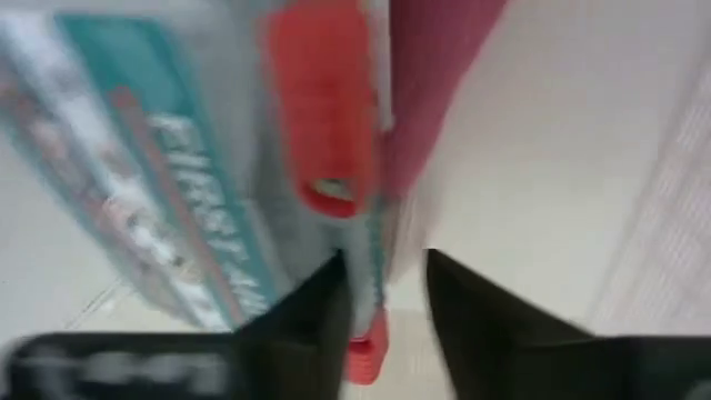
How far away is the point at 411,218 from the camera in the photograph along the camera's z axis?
203mm

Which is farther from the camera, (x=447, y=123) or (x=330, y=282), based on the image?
(x=447, y=123)

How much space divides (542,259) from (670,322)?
91mm

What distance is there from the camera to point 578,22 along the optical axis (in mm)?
141

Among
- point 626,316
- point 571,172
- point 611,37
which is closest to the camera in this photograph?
point 611,37

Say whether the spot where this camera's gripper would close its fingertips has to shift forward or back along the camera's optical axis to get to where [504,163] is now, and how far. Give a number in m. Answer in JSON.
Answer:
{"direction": "forward", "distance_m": 0.069}

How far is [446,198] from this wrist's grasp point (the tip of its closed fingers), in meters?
0.094

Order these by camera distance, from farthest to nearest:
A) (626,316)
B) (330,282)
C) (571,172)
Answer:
1. (626,316)
2. (571,172)
3. (330,282)

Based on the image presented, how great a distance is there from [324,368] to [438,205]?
0.143 meters

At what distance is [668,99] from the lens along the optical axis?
0.149 meters

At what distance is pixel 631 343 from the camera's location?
0.121ft

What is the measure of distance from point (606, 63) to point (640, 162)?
2.02 inches

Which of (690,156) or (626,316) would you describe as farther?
(626,316)

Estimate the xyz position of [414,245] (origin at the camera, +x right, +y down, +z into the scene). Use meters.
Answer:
(0.033, 0.024, 0.212)

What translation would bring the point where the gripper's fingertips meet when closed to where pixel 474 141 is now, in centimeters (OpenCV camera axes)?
(4.6, -4.9, 6.5)

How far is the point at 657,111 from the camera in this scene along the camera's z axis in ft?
0.500

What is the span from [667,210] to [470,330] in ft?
0.542

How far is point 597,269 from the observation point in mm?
200

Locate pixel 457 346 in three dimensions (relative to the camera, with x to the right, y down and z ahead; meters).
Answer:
(0.023, 0.033, 0.082)

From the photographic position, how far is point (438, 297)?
93 millimetres

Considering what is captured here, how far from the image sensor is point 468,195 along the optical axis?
0.190 meters

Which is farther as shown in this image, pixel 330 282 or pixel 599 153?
pixel 599 153

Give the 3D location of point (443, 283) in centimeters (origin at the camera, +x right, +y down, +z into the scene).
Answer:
(2.1, 2.0, 8.8)

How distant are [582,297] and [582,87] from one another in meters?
0.126

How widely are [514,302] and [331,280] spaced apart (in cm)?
3.9

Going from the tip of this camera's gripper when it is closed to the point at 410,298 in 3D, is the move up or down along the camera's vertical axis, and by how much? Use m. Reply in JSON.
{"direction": "down", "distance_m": 0.043}

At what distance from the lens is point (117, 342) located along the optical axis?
0.036 metres
